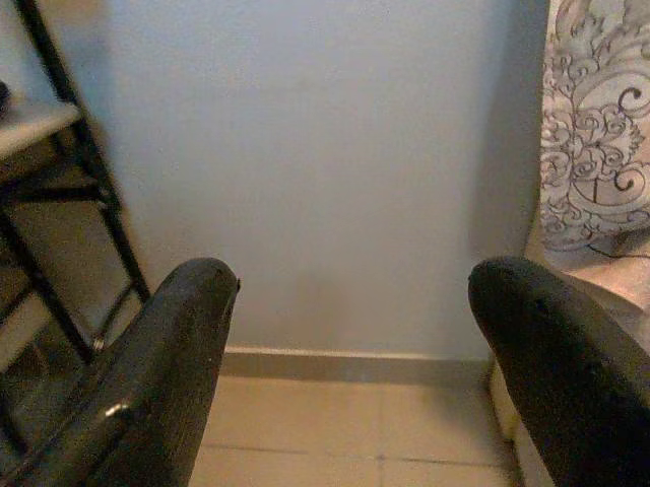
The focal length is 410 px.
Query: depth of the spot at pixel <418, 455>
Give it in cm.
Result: It's roughly 79.7 cm from the lens.
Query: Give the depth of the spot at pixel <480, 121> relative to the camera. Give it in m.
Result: About 0.589 m from the camera.
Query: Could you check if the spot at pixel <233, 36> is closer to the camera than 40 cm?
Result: No
